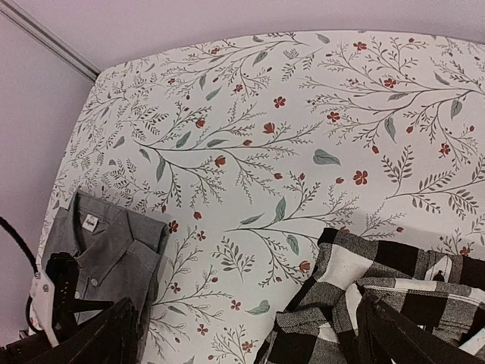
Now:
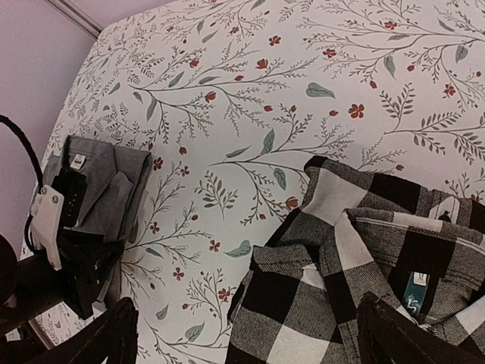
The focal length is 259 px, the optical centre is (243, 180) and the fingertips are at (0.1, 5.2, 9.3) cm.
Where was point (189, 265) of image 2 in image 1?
[212, 322]
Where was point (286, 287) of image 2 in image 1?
[305, 343]
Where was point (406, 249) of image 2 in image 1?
[406, 307]
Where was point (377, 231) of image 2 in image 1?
[382, 295]
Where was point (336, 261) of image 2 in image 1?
[347, 321]
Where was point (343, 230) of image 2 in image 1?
[353, 298]
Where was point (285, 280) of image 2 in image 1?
[304, 338]
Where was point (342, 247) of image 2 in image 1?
[353, 311]
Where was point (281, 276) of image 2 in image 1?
[301, 335]
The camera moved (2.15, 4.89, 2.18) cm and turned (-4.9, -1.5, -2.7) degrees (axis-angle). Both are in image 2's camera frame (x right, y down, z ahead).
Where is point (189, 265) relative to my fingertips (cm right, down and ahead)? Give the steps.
In image 1: (212, 322)
Lens distortion: too large to triangulate
Depth ≈ 25.8 cm
Right of the camera ≈ -5.7 cm
Down from the camera ≈ 8.9 cm
Offset = (right, down, depth) - fingertips = (-5.7, 8.9, 25.8) - (0.1, 5.2, 9.3) = (-5.8, 3.7, 16.5) cm
Would closing now pinch that exact spot? no
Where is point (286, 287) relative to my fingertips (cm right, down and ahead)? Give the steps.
In image 1: (305, 343)
Lens distortion: too large to triangulate
Depth ≈ 18.0 cm
Right of the camera ≈ 3.2 cm
Down from the camera ≈ 8.0 cm
Offset = (right, down, depth) - fingertips = (3.2, 8.0, 18.0) - (0.1, 5.2, 9.3) = (3.1, 2.8, 8.7) cm
Would closing now pinch that exact spot? no
